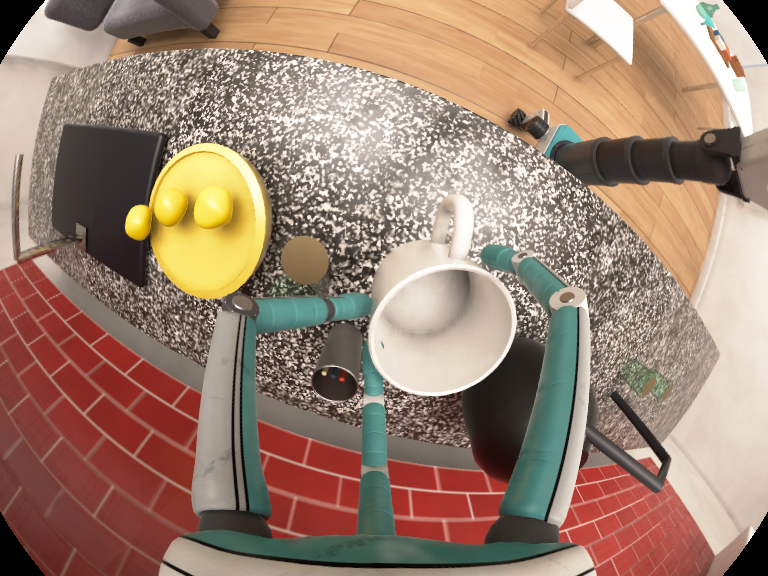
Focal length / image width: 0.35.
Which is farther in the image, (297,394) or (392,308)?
(297,394)

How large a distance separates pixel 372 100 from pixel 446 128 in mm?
111

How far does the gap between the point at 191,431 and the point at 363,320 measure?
0.411 m

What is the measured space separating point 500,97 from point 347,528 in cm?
168.8

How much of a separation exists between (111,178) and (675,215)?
305.1 cm

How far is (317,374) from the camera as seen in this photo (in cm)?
33.9

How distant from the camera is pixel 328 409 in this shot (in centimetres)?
48.0

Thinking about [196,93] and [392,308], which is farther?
[196,93]

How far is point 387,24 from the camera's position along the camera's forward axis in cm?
89.8

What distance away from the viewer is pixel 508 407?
293 millimetres

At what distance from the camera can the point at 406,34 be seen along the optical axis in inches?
36.27

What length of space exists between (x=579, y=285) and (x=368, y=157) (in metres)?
0.422

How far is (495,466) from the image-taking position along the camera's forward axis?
284 millimetres

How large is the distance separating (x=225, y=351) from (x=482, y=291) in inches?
6.83

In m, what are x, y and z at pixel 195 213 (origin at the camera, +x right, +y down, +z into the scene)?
(-0.229, -0.091, 0.261)

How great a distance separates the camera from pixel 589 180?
2.118 ft

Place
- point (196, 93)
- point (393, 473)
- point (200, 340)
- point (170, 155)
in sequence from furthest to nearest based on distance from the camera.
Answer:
point (393, 473), point (200, 340), point (170, 155), point (196, 93)

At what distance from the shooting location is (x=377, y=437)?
0.443 ft

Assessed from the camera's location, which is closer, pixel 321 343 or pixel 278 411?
pixel 321 343

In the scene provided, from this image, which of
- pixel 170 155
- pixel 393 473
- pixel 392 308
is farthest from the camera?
pixel 393 473

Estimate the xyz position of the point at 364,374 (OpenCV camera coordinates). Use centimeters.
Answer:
(-1.3, 5.7, 16.9)

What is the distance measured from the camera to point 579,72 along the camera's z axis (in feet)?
3.029

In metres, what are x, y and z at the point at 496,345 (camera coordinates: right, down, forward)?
(0.075, 0.038, 0.165)
